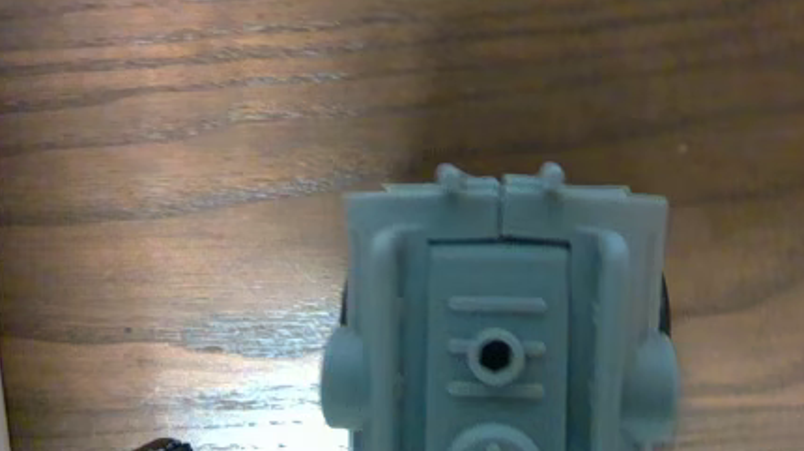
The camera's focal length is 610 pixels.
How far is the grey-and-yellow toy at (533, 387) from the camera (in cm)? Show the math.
Actual size ≈ 4.7 cm
Edge pixels: (322, 387), (677, 387)
Size in pixels = 677 − 322 = 355 px
Distance = focal length × actual size ÷ size in pixels = 610 × 4.7 ÷ 355 = 8.1 cm
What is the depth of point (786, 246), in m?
0.139
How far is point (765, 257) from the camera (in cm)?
13.9
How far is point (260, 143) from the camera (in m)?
0.142
